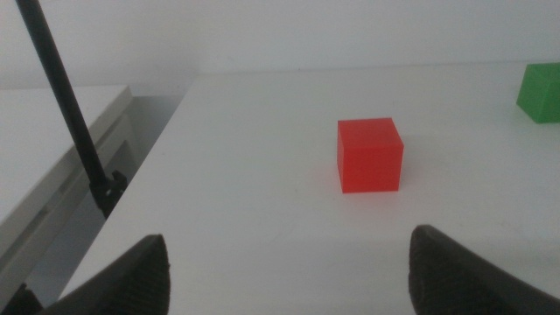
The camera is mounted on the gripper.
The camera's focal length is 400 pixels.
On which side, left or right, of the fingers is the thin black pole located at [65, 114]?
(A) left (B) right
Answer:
(A)
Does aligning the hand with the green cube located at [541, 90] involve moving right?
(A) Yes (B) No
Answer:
(A)
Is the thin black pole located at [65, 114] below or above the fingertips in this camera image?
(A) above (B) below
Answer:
(A)
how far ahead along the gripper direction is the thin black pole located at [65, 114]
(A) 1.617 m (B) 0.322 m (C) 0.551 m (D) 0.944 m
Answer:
(B)
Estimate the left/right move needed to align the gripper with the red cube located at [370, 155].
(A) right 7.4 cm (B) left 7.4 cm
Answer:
(A)
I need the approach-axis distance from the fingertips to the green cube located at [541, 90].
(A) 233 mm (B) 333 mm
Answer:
(B)
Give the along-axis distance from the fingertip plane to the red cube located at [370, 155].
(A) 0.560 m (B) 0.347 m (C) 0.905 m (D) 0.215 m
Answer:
(D)
